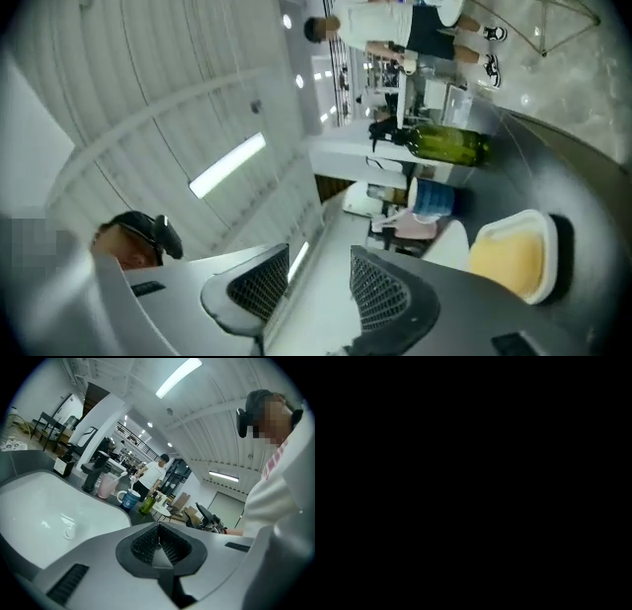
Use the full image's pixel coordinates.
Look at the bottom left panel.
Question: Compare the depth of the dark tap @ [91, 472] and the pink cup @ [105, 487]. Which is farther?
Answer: the pink cup

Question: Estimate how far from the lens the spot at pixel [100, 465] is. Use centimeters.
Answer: about 25.6 cm

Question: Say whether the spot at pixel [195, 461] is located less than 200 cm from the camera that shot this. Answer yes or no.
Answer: no

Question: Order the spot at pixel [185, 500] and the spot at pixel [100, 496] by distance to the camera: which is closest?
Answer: the spot at pixel [100, 496]

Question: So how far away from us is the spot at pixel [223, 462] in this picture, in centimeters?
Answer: about 195.8 cm

